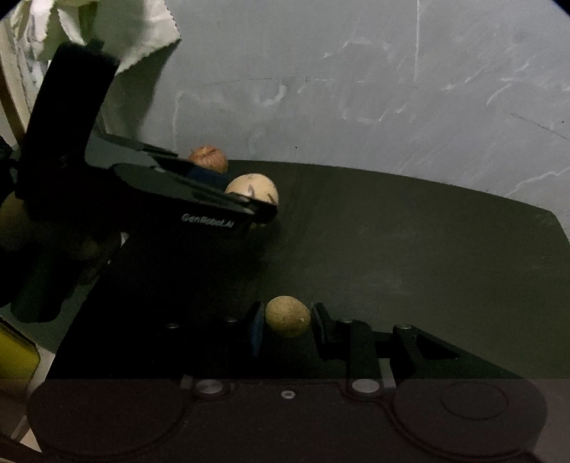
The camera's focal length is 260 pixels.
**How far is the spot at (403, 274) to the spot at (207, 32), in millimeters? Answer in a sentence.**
In the real scene, the spot at (403, 274) and the spot at (207, 32) are separated by 424 mm, point to point.

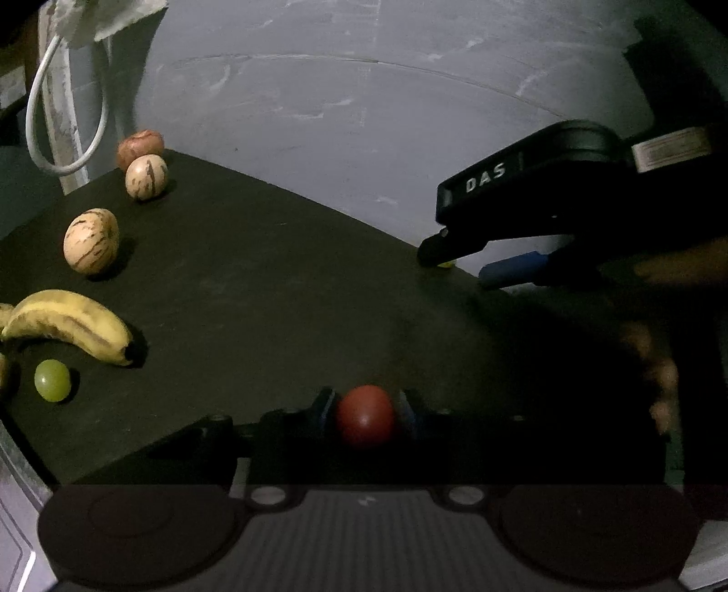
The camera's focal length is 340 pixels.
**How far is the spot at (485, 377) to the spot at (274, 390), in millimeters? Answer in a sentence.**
In the real scene, the spot at (485, 377) and the spot at (274, 390) are separated by 126 mm, point to point.

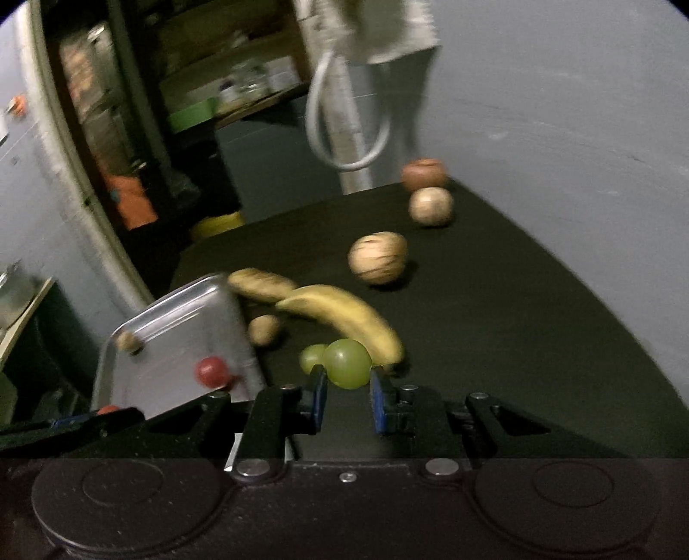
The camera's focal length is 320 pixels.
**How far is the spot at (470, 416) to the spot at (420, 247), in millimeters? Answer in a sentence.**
In the real scene, the spot at (470, 416) and the spot at (420, 247) are separated by 314 mm, point to point.

